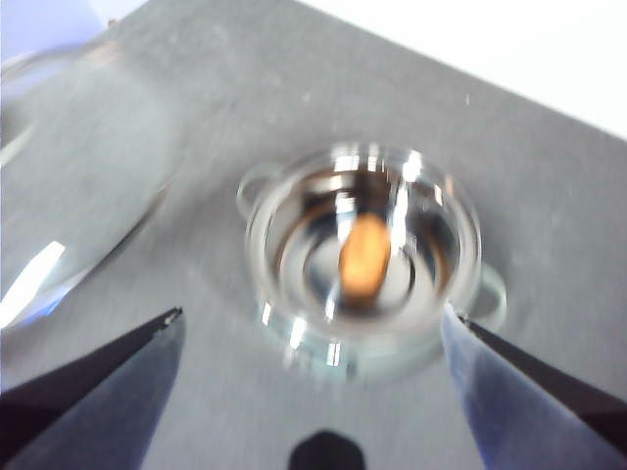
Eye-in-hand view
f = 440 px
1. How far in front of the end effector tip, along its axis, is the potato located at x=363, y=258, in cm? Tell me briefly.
32.3 centimetres ahead.
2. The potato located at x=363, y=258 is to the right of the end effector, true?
yes
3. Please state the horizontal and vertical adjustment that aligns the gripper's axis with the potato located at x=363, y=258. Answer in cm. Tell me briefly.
Move 4.7 centimetres right and 12.7 centimetres down.
